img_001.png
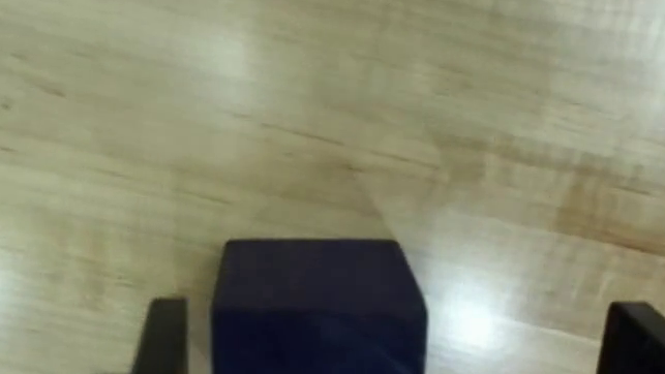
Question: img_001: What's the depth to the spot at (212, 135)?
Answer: Its depth is about 211 mm.

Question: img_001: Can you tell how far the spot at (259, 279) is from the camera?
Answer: Maybe 187 mm.

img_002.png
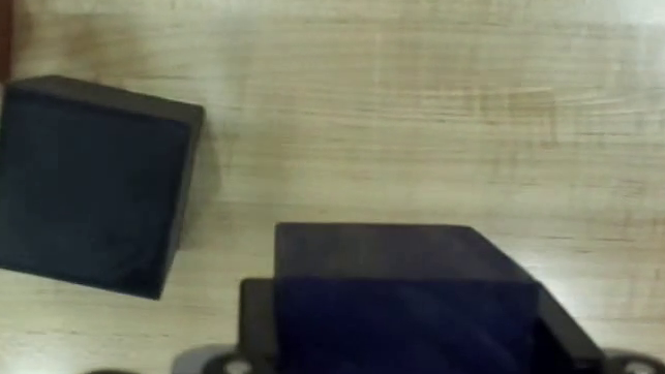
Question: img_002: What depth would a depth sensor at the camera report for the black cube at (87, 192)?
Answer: 254 mm from the camera.

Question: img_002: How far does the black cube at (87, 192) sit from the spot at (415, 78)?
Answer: About 150 mm, straight-line.

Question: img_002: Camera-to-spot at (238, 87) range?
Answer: Somewhere near 326 mm.

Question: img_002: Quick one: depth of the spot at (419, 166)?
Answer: Maybe 339 mm.

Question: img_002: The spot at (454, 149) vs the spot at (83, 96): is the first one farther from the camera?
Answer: Yes.

